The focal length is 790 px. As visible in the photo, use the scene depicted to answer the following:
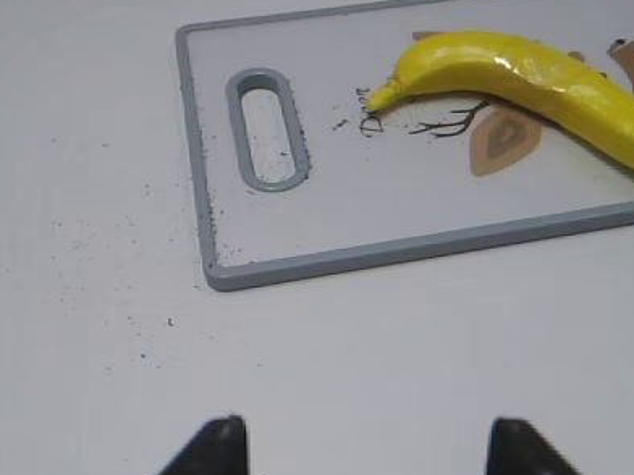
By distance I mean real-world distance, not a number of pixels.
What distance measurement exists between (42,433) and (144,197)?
0.492 feet

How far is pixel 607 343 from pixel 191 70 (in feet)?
1.04

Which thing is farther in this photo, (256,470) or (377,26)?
(377,26)

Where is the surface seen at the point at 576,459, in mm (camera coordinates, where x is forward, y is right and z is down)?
(344, 115, 98)

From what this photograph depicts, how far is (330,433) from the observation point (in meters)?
0.36

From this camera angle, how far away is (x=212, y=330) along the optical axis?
1.320ft

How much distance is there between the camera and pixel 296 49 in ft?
1.78

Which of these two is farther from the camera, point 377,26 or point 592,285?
point 377,26

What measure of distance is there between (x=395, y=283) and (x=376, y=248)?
0.074ft

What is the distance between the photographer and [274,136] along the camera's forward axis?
19.26 inches

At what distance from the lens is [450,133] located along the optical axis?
47.8 cm

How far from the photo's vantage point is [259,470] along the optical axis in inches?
13.81

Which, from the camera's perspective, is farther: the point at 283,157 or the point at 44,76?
the point at 44,76

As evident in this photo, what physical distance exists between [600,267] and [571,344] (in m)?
0.05

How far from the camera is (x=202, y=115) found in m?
0.50

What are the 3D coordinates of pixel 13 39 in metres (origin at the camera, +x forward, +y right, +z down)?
(0.574, -0.211, -0.138)

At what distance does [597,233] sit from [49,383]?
0.962 feet

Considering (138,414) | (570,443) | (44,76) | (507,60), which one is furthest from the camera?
(44,76)

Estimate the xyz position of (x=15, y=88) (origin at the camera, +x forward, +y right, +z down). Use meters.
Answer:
(0.538, -0.197, -0.098)

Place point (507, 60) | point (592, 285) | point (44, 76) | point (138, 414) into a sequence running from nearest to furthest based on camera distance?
point (138, 414)
point (592, 285)
point (507, 60)
point (44, 76)

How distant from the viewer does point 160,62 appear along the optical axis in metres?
0.55

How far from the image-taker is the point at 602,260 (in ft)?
1.36

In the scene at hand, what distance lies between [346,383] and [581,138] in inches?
8.25
